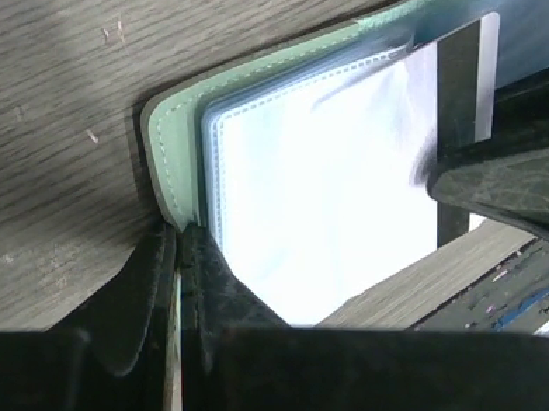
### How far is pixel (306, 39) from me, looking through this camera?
13.8 centimeters

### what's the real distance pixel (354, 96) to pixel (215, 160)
4.1 centimeters

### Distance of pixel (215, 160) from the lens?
13.2 centimeters

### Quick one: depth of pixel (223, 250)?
15.0 centimeters

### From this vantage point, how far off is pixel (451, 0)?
16.2 centimeters

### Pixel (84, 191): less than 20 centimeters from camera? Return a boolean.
true

